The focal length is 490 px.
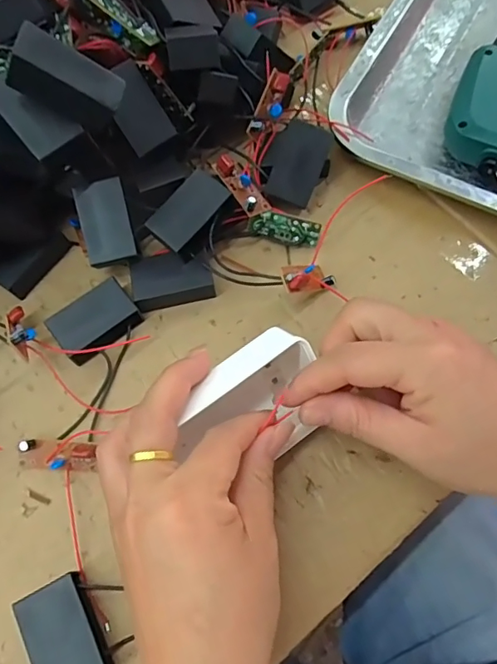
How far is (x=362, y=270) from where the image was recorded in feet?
1.01

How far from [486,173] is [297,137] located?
120mm

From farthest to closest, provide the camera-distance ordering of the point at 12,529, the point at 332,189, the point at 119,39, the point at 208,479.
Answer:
the point at 332,189, the point at 119,39, the point at 12,529, the point at 208,479

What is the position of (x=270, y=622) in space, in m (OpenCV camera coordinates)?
(0.009, 0.112, 0.191)

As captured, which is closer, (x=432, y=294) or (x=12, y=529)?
(x=12, y=529)

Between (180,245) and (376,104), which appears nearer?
(180,245)

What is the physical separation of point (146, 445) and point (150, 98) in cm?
19.9

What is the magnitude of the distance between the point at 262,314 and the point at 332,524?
0.12 meters

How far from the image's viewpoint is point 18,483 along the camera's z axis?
26.7 cm

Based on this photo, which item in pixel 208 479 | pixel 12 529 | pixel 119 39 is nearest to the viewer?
pixel 208 479

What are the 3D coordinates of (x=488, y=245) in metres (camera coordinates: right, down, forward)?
(0.150, -0.054, 0.309)

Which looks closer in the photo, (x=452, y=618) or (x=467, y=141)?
(x=467, y=141)

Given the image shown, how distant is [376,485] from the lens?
260 millimetres

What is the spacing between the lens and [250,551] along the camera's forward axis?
19.3 centimetres

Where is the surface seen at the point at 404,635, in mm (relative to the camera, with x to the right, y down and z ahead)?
(123, 240, 390)

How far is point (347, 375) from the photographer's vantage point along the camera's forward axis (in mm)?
219

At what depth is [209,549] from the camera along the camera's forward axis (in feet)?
0.59

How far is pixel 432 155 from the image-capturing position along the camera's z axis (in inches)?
13.18

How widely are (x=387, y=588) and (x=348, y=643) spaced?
0.217 ft

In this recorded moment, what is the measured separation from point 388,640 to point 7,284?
39.2 cm

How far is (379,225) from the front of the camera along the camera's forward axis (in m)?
0.32

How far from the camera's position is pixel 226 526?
188 millimetres

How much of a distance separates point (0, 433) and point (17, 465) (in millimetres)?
21
